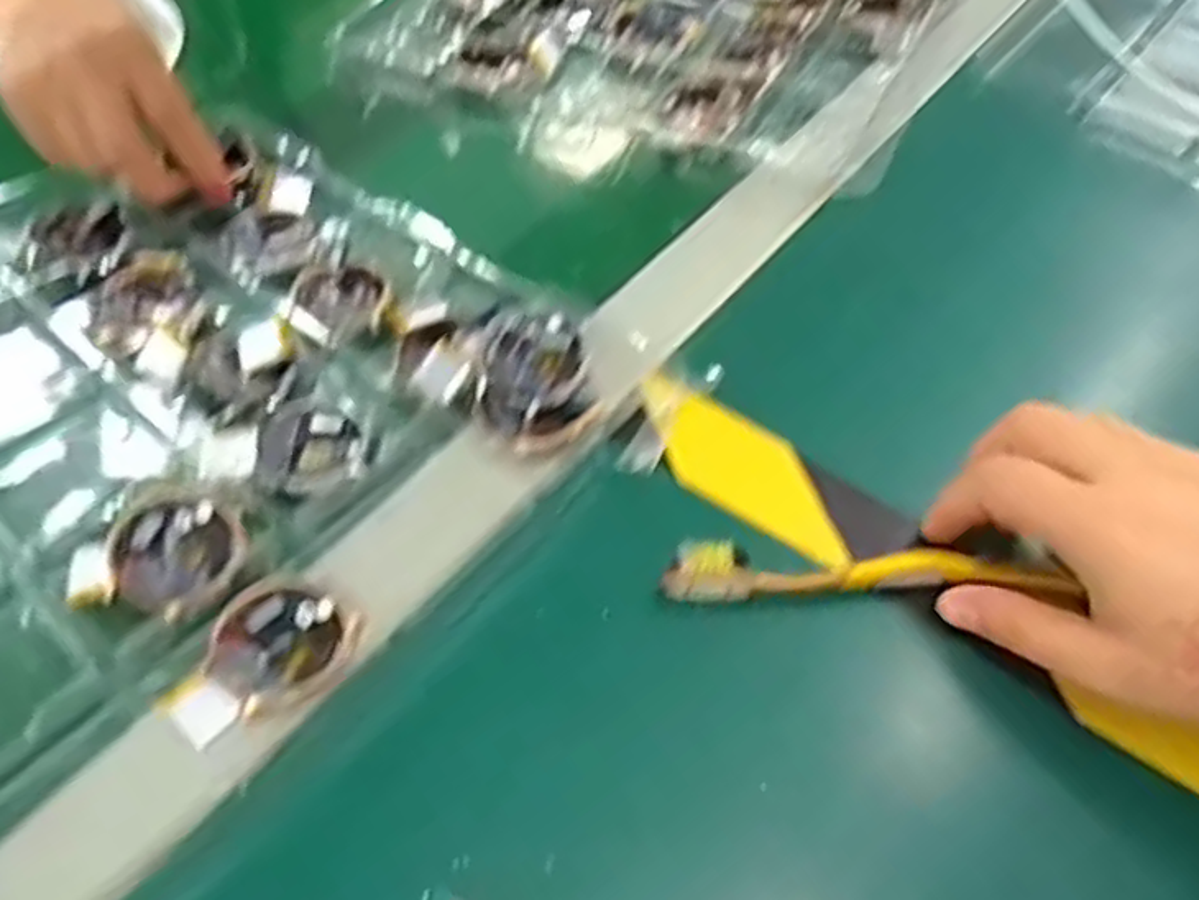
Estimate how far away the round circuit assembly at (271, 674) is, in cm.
32.3
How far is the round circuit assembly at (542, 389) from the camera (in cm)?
39.3
